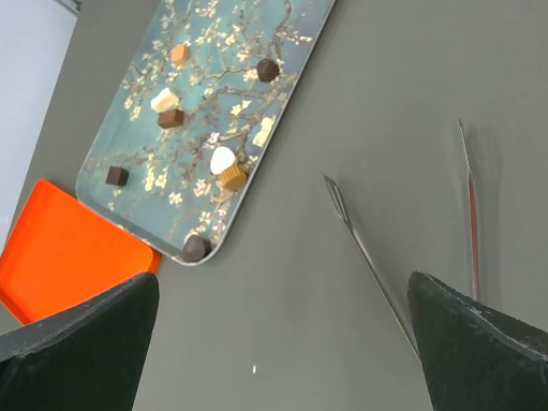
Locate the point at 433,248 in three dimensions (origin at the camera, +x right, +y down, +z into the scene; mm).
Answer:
(148, 40, 381)

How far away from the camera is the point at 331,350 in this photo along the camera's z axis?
0.401 metres

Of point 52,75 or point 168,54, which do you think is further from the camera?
point 52,75

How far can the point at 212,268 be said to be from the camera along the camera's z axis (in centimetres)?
50.0

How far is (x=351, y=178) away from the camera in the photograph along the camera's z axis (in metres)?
0.444

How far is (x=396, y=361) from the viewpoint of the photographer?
0.370m

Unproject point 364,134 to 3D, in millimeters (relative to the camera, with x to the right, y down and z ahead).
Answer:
(97, -76, 451)

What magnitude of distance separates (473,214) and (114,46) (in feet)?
2.130

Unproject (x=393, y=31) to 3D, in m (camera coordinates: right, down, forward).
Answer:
(0.133, -0.194, 0.470)

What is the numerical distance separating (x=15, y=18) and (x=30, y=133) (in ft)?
0.674

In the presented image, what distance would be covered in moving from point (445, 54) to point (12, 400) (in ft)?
1.520

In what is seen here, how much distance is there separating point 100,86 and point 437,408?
0.744 metres

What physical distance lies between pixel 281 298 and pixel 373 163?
6.77 inches

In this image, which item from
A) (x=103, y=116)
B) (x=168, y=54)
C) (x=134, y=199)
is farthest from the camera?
(x=103, y=116)

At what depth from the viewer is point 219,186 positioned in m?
0.527

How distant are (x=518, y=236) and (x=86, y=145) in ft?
2.077

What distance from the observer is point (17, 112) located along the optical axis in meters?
0.808

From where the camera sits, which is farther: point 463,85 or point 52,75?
point 52,75

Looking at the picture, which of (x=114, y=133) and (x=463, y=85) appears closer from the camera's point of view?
(x=463, y=85)

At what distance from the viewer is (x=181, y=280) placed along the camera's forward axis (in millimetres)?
519

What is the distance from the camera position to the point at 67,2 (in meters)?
0.861

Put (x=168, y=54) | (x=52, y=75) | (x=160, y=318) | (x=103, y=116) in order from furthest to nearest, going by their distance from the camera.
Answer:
(x=52, y=75) → (x=103, y=116) → (x=168, y=54) → (x=160, y=318)

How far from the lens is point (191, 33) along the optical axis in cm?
63.6
